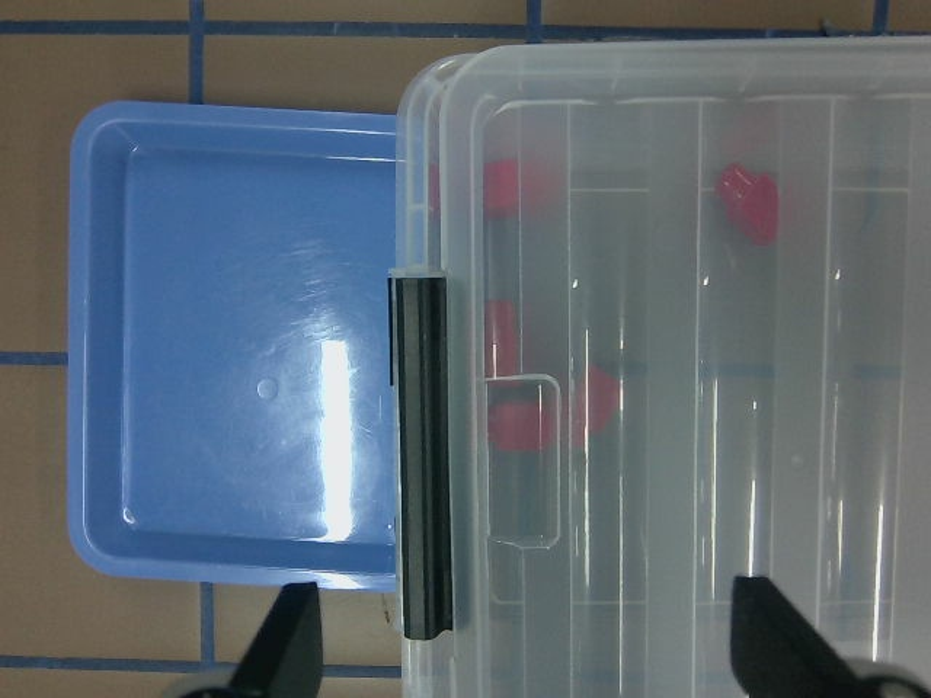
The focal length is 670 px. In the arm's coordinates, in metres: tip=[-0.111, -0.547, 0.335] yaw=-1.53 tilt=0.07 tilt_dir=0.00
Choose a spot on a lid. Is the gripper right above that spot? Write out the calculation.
Lid: pixel (230, 420)
Going straight down, the gripper lands at: (489, 410)
Gap right in the picture ≈ -0.187 m
Gap up in the picture ≈ -0.004 m
Picture right, in the arm's axes = (cos(yaw), sin(yaw)) = (cos(-1.53), sin(-1.53)) = (0.041, -0.999)
Picture up, in the arm's axes = (-sin(yaw), cos(yaw)) = (0.999, 0.041)
Move = gap right · picture right + gap up · picture up = -0.187 · (0.041, -0.999) + (-0.004) · (0.999, 0.041) = (-0.012, 0.187) m
New position = tip + move = (-0.111, -0.547) + (-0.012, 0.187) = (-0.123, -0.360) m
Length of the move = √((-0.012)² + 0.187²) = 0.187 m
Lined up (within 0.02 m)? 0.187 ≥ 0.02, so no
